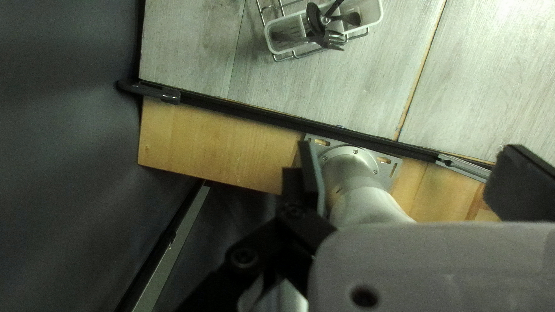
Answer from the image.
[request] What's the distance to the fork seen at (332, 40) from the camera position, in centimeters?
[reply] 39.5 centimeters.
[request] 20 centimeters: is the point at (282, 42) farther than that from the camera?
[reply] Yes.
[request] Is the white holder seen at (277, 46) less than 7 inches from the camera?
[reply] No.
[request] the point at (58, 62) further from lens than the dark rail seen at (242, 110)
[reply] No.
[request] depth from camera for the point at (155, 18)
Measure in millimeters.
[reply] It's roughly 510 millimeters from the lens.
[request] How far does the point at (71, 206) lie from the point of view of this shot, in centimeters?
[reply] 40.6 centimeters or so.
